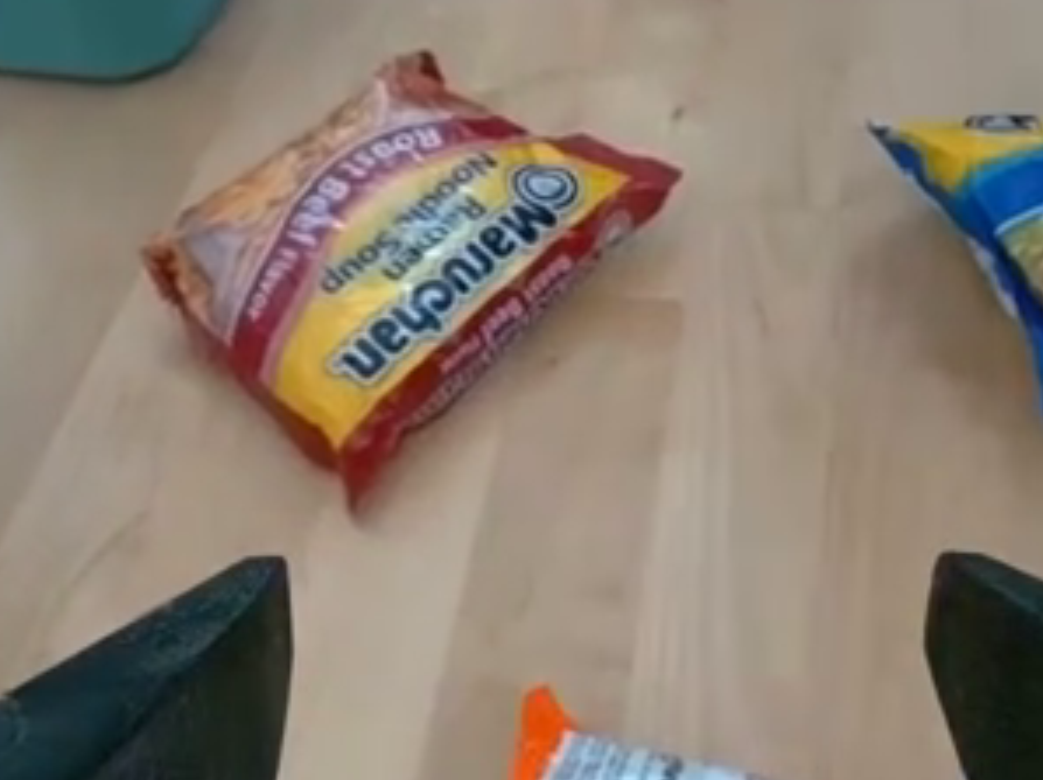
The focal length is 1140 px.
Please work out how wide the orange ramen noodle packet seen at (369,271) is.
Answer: Roughly 118 mm.
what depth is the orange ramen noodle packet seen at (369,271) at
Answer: Roughly 330 mm.
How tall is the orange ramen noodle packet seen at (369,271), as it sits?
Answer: Roughly 45 mm.
